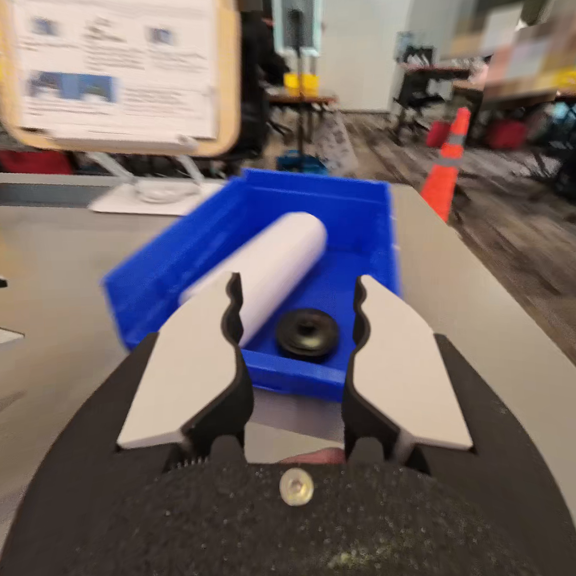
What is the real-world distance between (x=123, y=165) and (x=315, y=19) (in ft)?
7.780

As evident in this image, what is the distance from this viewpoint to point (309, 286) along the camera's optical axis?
1.177 ft

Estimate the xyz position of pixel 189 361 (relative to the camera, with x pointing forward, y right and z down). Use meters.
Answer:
(0.079, -0.028, 0.022)

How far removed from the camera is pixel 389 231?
10.29 inches

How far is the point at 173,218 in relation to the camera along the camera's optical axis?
513 mm

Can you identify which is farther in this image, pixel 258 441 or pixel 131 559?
pixel 258 441

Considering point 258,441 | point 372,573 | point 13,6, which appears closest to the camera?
point 372,573

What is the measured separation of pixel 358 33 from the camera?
15.725 feet

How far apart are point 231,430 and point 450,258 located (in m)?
0.442

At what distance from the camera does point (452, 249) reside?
0.434 metres

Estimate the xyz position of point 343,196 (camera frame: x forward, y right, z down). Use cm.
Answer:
(39.5, 8.3, -13.0)

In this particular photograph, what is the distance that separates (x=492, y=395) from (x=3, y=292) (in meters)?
0.490

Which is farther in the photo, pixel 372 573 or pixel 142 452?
pixel 142 452

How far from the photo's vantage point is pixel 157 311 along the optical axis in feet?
0.838

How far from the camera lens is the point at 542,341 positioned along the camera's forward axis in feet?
0.927

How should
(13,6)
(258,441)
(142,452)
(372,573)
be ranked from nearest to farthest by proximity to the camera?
(372,573)
(142,452)
(258,441)
(13,6)

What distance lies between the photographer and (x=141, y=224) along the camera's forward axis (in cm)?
49.4

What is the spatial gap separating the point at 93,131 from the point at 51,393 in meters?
0.383

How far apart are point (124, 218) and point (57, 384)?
0.344m

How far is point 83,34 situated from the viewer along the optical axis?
1.371ft

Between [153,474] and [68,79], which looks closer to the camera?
[153,474]

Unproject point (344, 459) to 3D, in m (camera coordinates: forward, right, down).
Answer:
(0.197, 0.043, 0.129)

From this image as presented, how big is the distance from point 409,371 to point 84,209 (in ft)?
2.119
